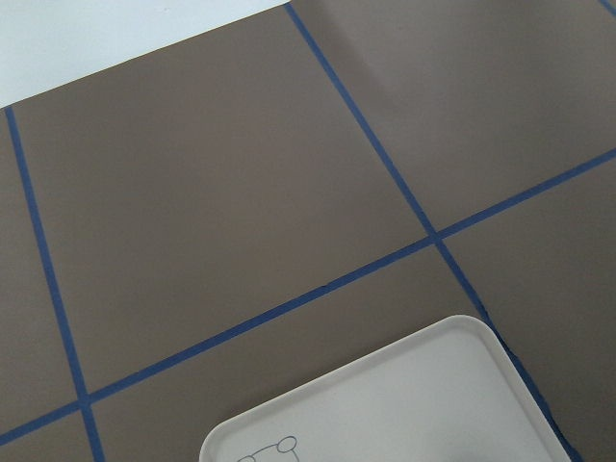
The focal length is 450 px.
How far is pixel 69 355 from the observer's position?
45.8 centimetres

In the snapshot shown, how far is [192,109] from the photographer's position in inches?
22.39

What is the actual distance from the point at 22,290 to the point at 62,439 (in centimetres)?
16.6

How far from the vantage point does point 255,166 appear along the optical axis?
21.05 inches

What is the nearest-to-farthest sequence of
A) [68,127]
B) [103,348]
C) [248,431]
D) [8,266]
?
[248,431] < [103,348] < [8,266] < [68,127]

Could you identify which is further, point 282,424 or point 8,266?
point 8,266

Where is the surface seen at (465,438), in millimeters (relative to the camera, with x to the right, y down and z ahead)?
(146, 191, 416)

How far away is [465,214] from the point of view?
0.503 meters

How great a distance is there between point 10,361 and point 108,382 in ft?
0.356

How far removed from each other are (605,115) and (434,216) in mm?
259

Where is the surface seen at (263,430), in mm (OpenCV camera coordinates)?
(-43, 187, 424)

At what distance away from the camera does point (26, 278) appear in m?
0.491

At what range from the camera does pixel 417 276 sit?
47.7cm

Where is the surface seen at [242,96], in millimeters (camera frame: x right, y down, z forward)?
(-85, -176, 574)

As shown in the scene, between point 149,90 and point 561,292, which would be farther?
point 149,90

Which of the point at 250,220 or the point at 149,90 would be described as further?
the point at 149,90

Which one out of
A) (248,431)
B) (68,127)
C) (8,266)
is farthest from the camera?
(68,127)

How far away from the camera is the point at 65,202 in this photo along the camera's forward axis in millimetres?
525

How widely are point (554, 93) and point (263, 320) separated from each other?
1.494ft

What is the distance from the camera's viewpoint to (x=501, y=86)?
0.567 m

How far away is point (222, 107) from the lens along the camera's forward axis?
0.569 metres

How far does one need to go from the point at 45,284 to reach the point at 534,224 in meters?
0.541

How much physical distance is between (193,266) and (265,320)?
10.1 centimetres
